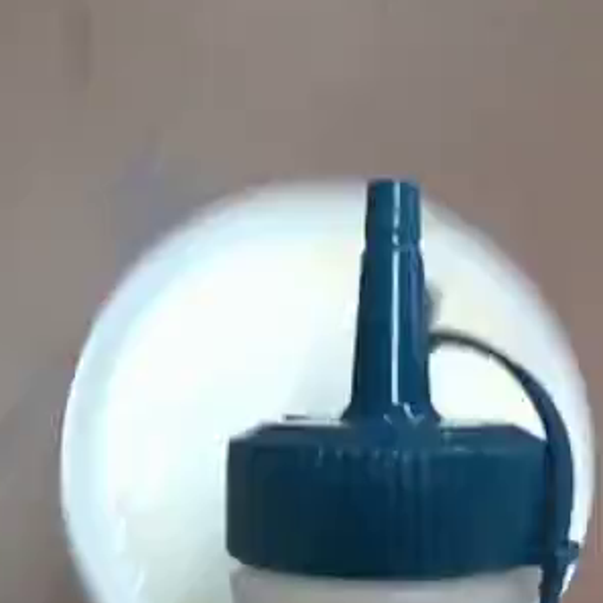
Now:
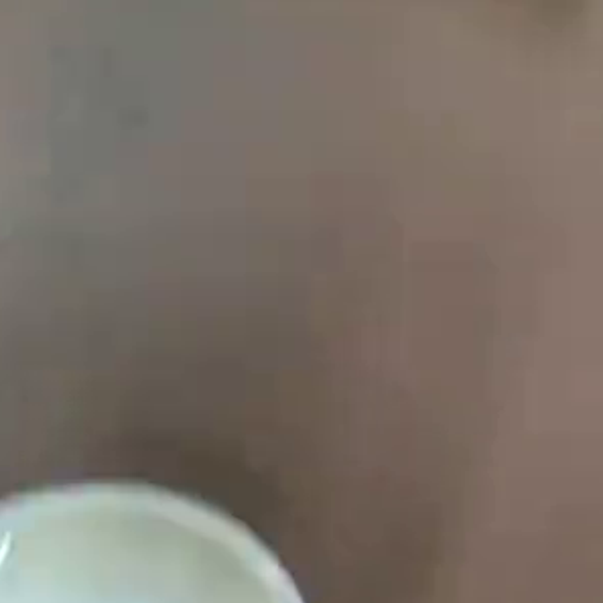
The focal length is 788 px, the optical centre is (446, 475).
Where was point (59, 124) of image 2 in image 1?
out of view
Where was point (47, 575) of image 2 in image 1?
[328, 280]
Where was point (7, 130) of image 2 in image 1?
out of view
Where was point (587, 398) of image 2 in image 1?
out of view
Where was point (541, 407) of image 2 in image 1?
out of view
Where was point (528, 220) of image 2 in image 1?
out of view
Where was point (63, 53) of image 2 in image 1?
out of view
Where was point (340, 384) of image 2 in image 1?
out of view
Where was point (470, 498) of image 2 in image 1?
out of view
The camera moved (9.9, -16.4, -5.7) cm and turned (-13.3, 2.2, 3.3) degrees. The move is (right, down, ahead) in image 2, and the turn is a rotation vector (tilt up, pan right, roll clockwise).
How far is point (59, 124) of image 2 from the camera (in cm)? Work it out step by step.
Same point in image 1: out of view, so can't triangulate
Depth by eye ≈ 29.8 cm
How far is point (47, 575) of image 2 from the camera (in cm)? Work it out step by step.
Same point in image 1: (328, 280)
Lens distortion: small
Without the rotation = (328, 280) rotated by (13.3, -2.2, -3.3) degrees = (267, 77)
Disparity in y = 77 − 575 = -498 px
Pixels from centre = 77 − 475 = -398 px
Depth = (focal length × move down − pixels from centre × move ahead) / disparity = (788 × (-16.4) − (-398) × (-5.7)) / (-498) = (-12923.2 − 2268.6) / (-498) = -15191.8 / (-498) = 30.5 cm
